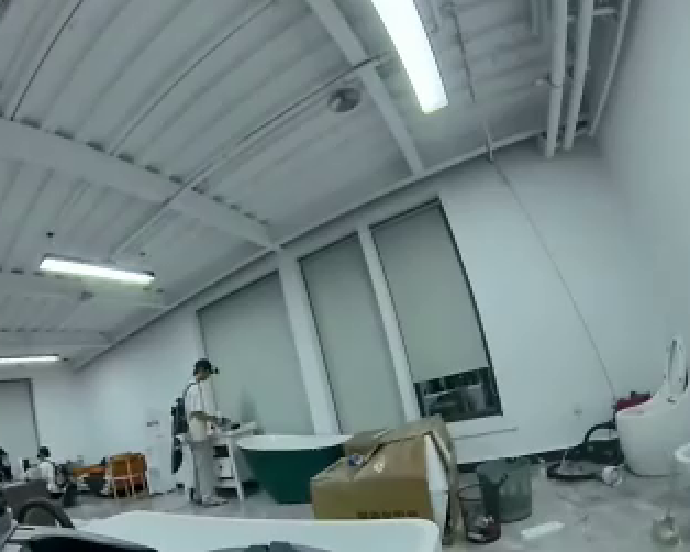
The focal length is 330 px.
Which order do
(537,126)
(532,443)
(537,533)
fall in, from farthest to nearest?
(537,126) → (532,443) → (537,533)

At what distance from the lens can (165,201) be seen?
259.1 cm

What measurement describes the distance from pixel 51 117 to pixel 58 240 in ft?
4.96

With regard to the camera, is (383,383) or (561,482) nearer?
(561,482)

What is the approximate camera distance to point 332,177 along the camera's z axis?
3429mm

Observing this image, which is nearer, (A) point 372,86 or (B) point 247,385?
(A) point 372,86

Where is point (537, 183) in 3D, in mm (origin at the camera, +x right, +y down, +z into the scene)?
(1807, -930, 3166)

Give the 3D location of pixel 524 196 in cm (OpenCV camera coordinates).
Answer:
(168.3, -79.8, 319.7)

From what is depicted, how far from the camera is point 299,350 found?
12.070ft

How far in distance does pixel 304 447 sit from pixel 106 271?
260.1 cm

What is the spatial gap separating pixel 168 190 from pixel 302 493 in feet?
9.89

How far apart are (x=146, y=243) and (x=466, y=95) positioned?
10.933 feet

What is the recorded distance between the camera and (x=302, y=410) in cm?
355.8

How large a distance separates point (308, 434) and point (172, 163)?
10.007ft

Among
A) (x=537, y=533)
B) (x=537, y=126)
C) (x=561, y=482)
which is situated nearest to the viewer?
(x=537, y=533)

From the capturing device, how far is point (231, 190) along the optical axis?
3.10 m

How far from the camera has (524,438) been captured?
8.780 feet

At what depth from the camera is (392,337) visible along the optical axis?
11.210ft

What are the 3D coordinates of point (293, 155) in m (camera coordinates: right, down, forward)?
(-0.418, -1.066, 2.967)

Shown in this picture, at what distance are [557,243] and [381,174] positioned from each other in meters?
1.75

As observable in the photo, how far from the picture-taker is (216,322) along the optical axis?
14.209ft

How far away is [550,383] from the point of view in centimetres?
271.2

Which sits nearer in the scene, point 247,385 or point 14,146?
point 14,146
